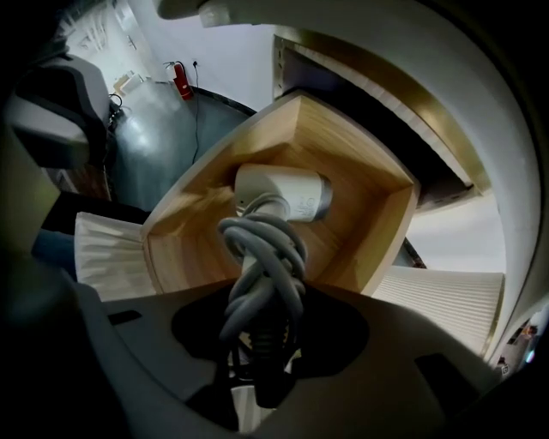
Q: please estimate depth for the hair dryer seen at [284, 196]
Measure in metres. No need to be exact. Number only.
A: 0.14
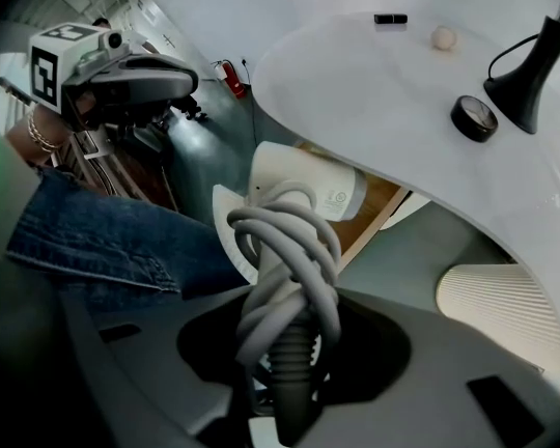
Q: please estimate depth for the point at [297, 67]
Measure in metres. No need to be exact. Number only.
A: 0.18
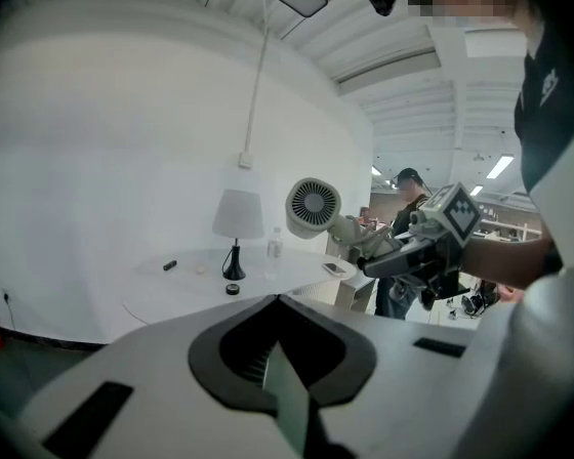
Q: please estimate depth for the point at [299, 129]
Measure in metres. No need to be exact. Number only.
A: 1.18
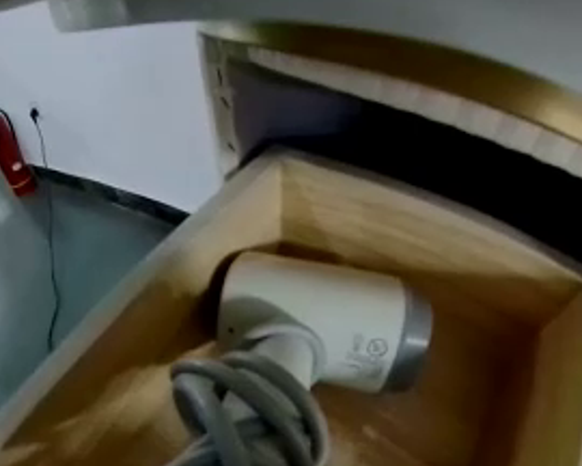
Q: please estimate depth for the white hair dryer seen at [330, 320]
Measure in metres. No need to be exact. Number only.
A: 0.16
